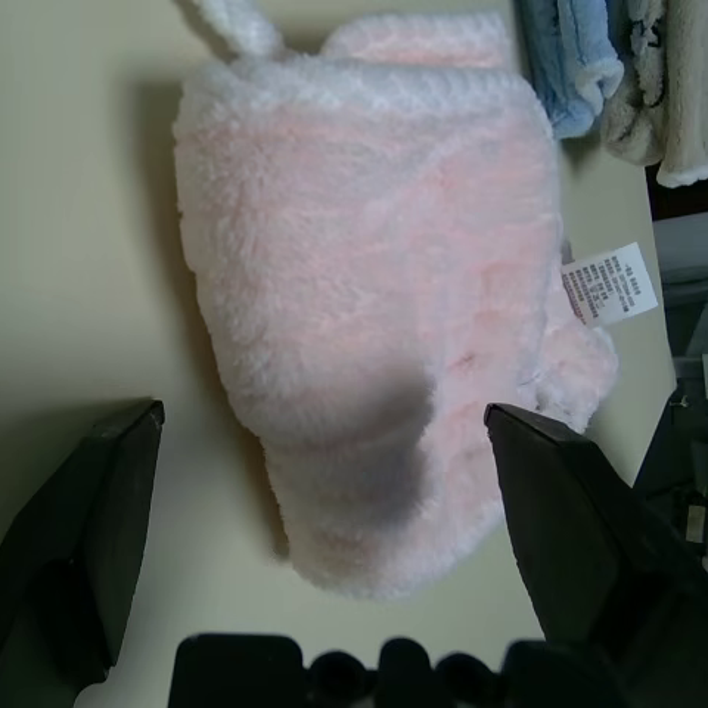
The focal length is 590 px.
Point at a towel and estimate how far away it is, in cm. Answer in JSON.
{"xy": [372, 294], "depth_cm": 13.1}
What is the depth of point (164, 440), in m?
0.133
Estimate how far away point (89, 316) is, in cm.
11.9
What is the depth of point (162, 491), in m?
0.133
